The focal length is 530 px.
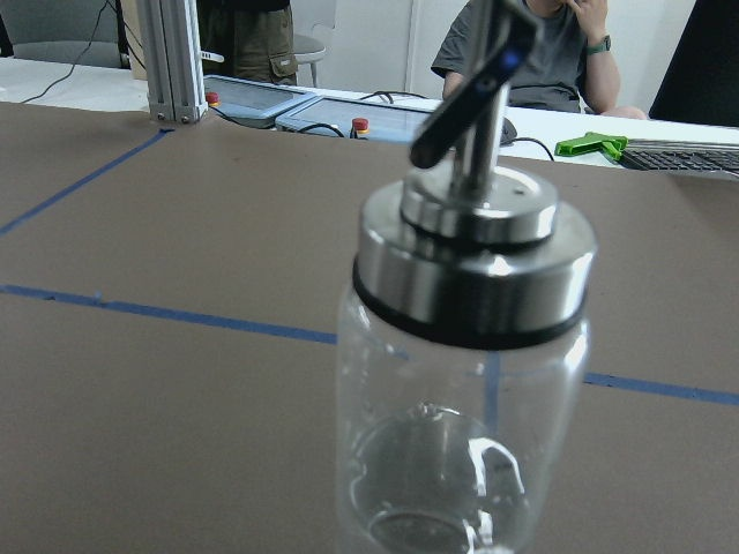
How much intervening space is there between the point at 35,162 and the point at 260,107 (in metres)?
0.544

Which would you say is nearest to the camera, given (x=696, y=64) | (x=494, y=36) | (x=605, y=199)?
(x=494, y=36)

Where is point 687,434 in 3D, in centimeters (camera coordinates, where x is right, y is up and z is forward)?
(17.2, -8.6, 28.9)

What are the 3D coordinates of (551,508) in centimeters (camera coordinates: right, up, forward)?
(8.3, -10.7, 24.5)

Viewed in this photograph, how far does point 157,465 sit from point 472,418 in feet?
0.631

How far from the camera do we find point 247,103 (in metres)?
1.065

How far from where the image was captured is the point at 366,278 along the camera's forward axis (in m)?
0.114

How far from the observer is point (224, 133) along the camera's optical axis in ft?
2.234

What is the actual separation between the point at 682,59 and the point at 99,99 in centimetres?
109.0

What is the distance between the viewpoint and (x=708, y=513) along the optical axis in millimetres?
247

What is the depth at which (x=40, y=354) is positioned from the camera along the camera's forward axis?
1.019 ft

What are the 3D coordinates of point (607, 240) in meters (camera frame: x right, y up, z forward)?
(0.216, 0.032, 0.486)

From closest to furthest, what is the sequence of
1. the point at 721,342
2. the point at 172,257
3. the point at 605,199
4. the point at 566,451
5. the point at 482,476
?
the point at 482,476 < the point at 566,451 < the point at 721,342 < the point at 172,257 < the point at 605,199

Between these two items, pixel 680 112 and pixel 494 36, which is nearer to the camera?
pixel 494 36

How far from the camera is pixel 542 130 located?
3.650 ft

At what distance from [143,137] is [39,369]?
1.361 ft

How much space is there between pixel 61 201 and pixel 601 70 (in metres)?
1.572

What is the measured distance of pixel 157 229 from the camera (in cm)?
45.2

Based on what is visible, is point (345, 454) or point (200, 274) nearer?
point (345, 454)

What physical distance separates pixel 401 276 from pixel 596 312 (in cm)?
32.3

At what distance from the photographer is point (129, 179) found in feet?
1.768

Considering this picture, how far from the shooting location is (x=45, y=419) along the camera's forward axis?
0.887 ft
